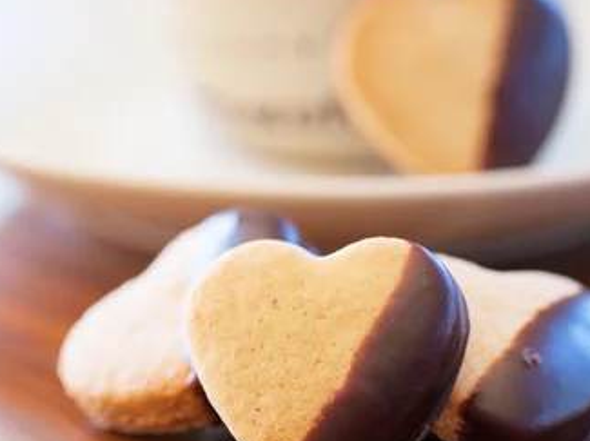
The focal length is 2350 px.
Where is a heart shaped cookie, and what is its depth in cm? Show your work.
Location: (327, 354)
Edges: (193, 362), (465, 343)
Apparent size = √((465 - 193)² + (362 - 343)²) = 273 px
Real size ≈ 3.3 cm
Distance = focal length · real size / apparent size = 2350 · 3.3 / 273 = 28.4 cm
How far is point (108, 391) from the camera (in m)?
0.305
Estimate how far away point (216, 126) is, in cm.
41.8
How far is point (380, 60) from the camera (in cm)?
37.6
